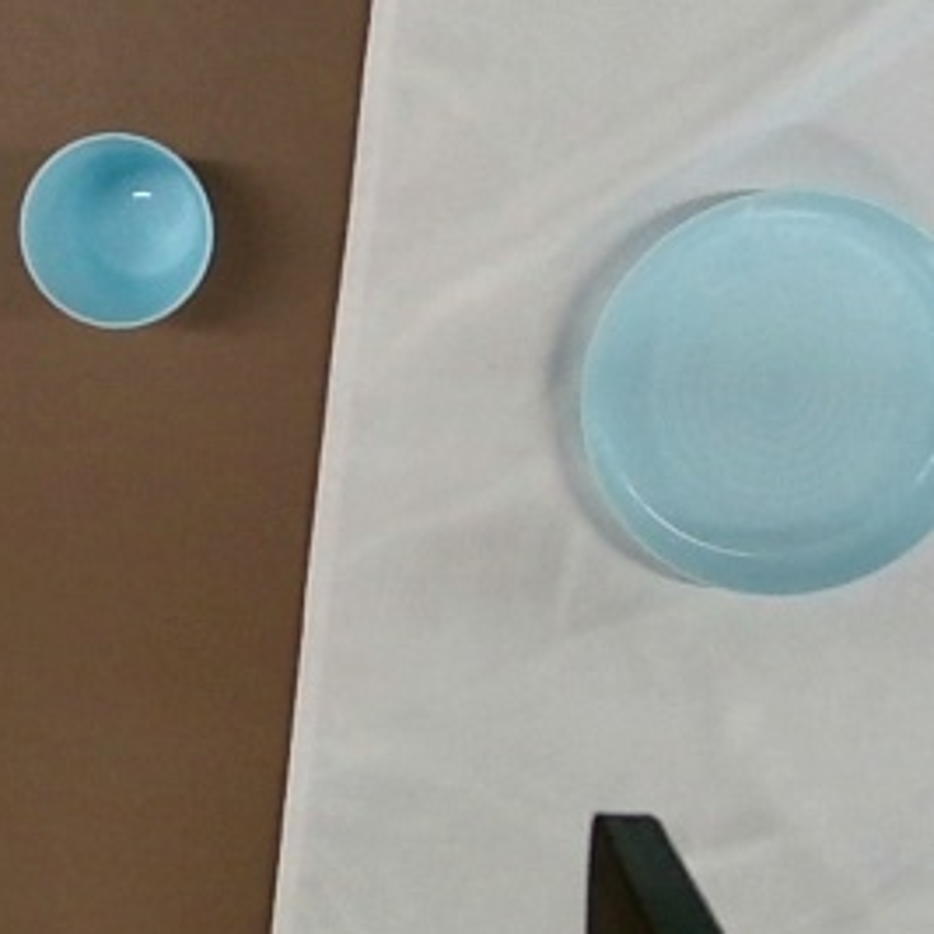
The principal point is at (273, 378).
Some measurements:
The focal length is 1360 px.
(1) position of the blue cup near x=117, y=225 wrt camera, x right, y down, z forward, units m?
Solution: (-0.070, -0.069, 0.611)
